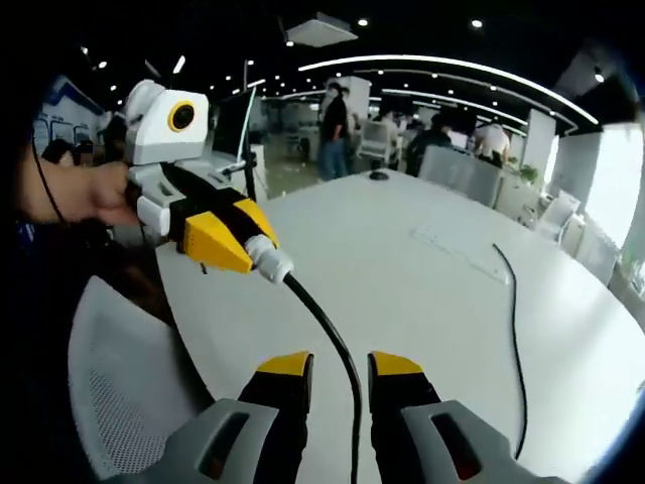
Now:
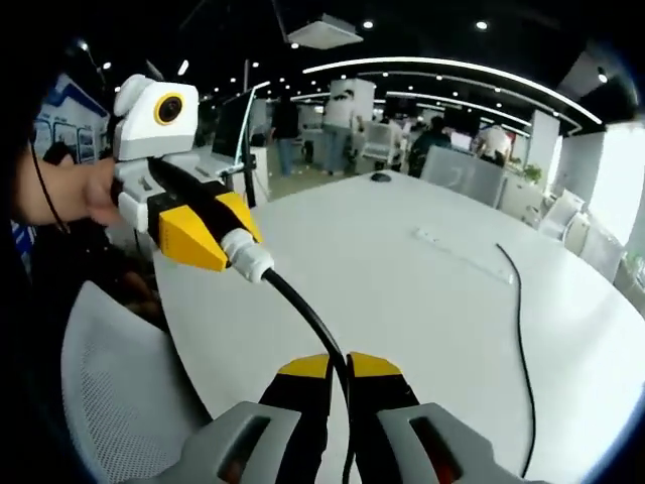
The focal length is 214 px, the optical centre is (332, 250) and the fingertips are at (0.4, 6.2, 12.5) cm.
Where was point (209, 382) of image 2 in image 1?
[217, 375]
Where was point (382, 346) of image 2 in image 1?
[387, 341]
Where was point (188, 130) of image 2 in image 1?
[200, 137]
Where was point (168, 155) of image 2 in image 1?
[181, 161]
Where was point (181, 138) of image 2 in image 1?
[193, 145]
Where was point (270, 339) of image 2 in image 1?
[278, 333]
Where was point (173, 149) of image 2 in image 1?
[186, 155]
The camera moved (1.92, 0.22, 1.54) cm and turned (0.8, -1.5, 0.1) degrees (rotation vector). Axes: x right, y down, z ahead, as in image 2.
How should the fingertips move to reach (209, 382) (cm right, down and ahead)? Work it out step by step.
In image 1: (217, 375)
Lens distortion: too large to triangulate
Depth by eye: about 21.5 cm
Right of the camera: about -16.9 cm
Down from the camera: about 18.1 cm
From the fingertips = (right, down, depth) - fingertips = (-16.9, 18.1, 21.5) - (0.4, 6.2, 12.5) = (-17.3, 11.9, 9.0) cm
Is that point where the fingertips would close? no
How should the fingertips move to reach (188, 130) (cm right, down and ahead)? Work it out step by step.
In image 1: (200, 137)
Lens distortion: too large to triangulate
Depth by eye: about 13.6 cm
Right of the camera: about -12.9 cm
Down from the camera: about -10.8 cm
From the fingertips = (right, down, depth) - fingertips = (-12.9, -10.8, 13.6) - (0.4, 6.2, 12.5) = (-13.3, -17.0, 1.1) cm
Is that point where the fingertips would close? no
